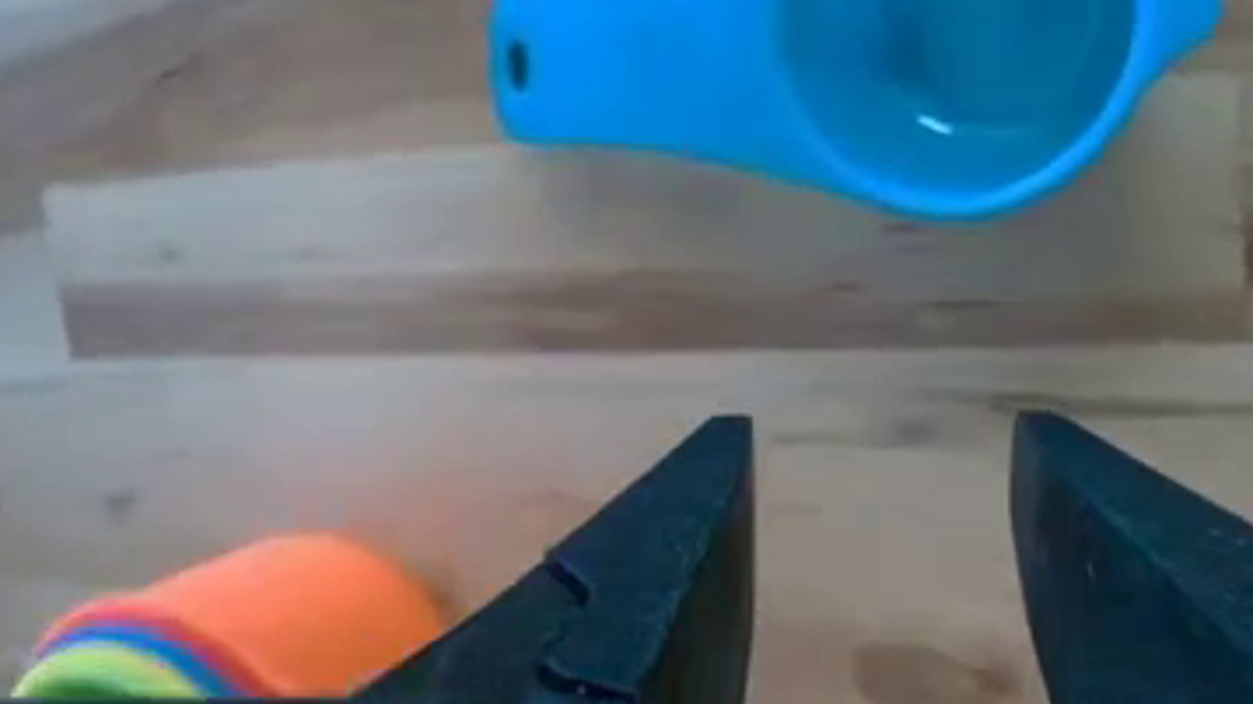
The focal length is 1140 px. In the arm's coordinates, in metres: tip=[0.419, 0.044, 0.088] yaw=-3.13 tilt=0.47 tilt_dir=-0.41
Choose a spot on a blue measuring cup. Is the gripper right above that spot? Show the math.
Blue measuring cup: pixel (894, 29)
Spot straight below the gripper: (1080, 289)
Gap right in the image ≈ -0.027 m
Gap up in the image ≈ 0.043 m
Image right, in the arm's axes = (cos(yaw), sin(yaw)) = (cos(-3.13), sin(-3.13)) = (-1.000, -0.012)
Image up, in the arm's axes = (-sin(yaw), cos(yaw)) = (0.012, -1.000)
Move = gap right × image right + gap up × image up = -0.027 × (-1.000, -0.012) + 0.043 × (0.012, -1.000) = (0.028, -0.043) m
New position = tip + move = (0.419, 0.044) + (0.028, -0.043) = (0.447, 0.001) m
Length of the move = √(0.028² + (-0.043)²) = 0.051 m
Lined up (within 0.02 m)? 0.051 ≥ 0.02, so no
